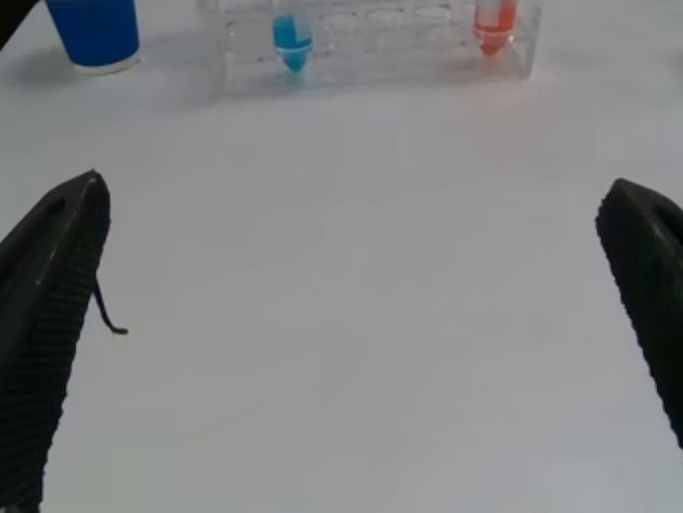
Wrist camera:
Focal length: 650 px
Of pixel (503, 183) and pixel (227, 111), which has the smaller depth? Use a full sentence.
Measured from the camera, the closer of pixel (503, 183) and pixel (227, 111) is pixel (503, 183).

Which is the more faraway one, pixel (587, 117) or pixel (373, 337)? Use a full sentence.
Measured from the camera, the farther of pixel (587, 117) and pixel (373, 337) is pixel (587, 117).

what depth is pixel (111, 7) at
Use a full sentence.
The scene depth at pixel (111, 7) is 18.4 inches.

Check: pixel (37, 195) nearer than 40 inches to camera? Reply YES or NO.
YES

